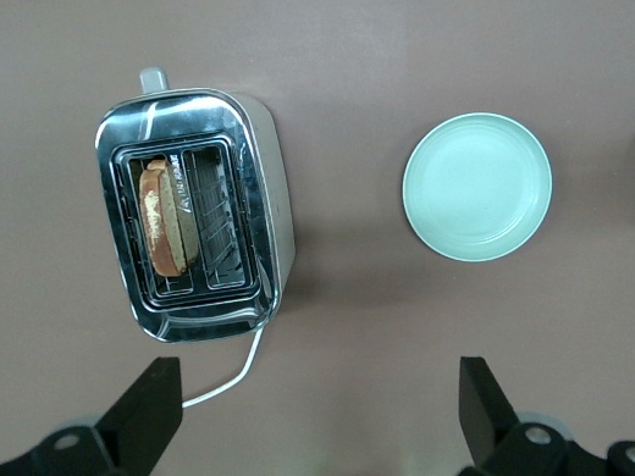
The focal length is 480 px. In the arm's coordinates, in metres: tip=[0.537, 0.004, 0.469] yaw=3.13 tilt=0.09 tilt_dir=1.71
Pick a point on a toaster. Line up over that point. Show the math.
Toaster: at (214, 137)
Where the gripper would land: (338, 170)
Gap right in the picture: about -0.113 m
Gap up in the picture: about 0.061 m
Picture right, in the arm's axes = (cos(yaw), sin(yaw)) = (cos(3.13), sin(3.13)) = (-1.000, 0.012)
Picture up, in the arm's axes = (-sin(yaw), cos(yaw)) = (-0.012, -1.000)
Move = gap right * picture right + gap up * picture up = -0.113 * (-1.000, 0.012) + 0.061 * (-0.012, -1.000) = (0.112, -0.062) m
Target = tip + move = (0.537, 0.004) + (0.112, -0.062) = (0.649, -0.058) m
Length of the move = sqrt(0.112^2 + (-0.062)^2) = 0.128 m
Lined up to begin with (within 0.02 m)? 0.128 >= 0.02, so no
